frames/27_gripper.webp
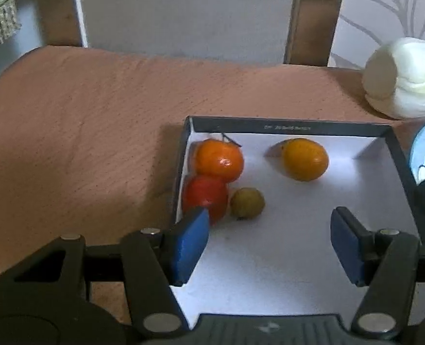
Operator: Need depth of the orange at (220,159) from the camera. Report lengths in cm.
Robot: approximately 26.1 centimeters
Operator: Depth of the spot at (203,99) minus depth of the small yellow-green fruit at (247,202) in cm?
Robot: approximately 10.2 centimeters
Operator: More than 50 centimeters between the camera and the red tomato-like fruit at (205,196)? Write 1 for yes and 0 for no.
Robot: 0
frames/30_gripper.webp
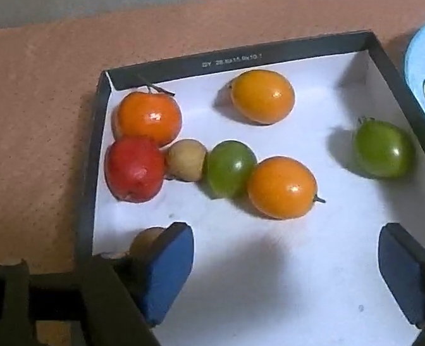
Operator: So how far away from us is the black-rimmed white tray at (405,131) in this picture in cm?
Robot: approximately 23.5 centimeters
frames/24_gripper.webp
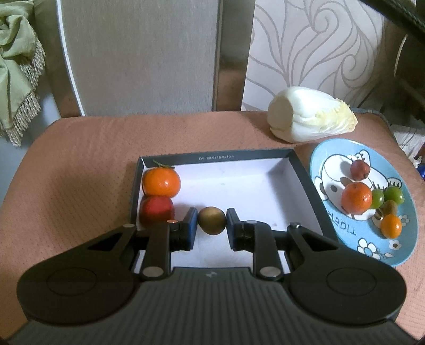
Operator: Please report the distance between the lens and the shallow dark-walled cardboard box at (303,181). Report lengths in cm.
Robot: approximately 19.3 centimeters
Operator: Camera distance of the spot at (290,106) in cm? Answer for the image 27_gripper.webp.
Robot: approximately 34.6 centimeters
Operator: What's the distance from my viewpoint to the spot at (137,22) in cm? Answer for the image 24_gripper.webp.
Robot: approximately 23.7 centimeters
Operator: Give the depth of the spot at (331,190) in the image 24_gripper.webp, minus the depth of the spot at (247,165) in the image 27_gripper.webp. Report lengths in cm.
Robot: -7.2 centimeters
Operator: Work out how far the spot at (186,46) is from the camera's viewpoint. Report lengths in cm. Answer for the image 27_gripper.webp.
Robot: approximately 44.5 centimeters
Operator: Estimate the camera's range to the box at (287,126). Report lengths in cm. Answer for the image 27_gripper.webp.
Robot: approximately 27.8 centimeters
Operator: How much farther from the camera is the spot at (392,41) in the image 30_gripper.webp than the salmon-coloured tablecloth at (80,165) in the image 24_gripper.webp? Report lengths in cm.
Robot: 9.3 centimeters
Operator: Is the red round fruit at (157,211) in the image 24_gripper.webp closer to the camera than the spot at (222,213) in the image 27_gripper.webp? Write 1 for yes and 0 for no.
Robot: 1
